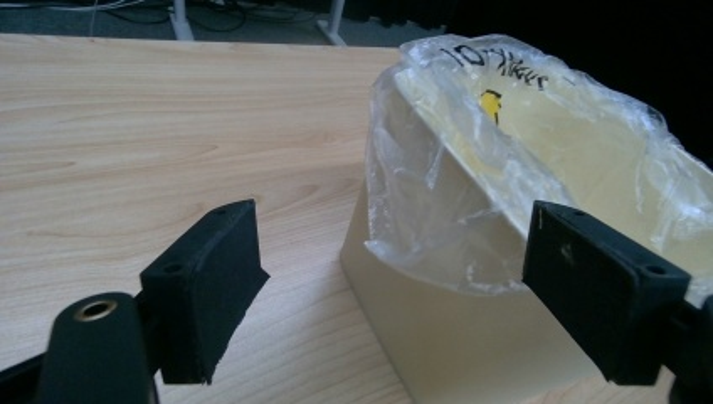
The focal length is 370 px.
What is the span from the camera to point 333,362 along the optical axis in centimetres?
21.9

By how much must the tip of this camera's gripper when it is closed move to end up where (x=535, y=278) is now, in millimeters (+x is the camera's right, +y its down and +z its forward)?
(33, 11, -27)

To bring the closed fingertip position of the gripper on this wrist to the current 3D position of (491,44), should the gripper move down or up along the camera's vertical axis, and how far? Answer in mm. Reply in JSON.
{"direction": "up", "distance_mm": 94}

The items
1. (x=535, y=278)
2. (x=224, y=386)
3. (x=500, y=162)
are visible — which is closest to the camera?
(x=535, y=278)

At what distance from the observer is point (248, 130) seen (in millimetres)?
333

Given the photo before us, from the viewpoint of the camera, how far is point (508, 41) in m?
0.21

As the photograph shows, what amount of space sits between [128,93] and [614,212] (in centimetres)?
38.4

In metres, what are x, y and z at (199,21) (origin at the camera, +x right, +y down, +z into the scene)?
(-0.735, -0.845, 1.691)

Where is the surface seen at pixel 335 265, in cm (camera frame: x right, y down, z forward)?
(-1.6, 4.5, 26.6)

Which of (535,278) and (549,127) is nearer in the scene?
(535,278)

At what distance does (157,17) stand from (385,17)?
1.36 metres

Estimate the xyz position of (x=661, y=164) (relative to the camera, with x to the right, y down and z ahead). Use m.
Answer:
(0.170, -0.021, 0.202)

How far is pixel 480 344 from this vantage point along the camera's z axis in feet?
0.54

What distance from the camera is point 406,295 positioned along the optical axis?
0.20 meters

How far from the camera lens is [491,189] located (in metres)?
0.13

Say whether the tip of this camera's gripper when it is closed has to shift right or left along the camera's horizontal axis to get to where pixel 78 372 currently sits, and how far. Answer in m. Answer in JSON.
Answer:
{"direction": "left", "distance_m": 0.047}

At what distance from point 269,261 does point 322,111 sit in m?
0.19

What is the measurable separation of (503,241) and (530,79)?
6.11 inches

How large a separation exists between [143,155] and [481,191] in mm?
260

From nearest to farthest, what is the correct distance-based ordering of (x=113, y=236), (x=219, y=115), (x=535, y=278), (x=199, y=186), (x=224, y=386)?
(x=535, y=278) < (x=224, y=386) < (x=113, y=236) < (x=199, y=186) < (x=219, y=115)

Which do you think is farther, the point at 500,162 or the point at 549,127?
the point at 549,127

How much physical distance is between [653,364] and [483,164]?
0.08 metres

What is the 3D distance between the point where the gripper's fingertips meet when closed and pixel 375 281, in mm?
121

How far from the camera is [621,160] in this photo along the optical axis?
0.21 meters

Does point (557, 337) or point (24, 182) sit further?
point (24, 182)

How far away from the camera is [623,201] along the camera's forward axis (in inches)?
8.34

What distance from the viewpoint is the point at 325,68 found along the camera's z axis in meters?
0.45
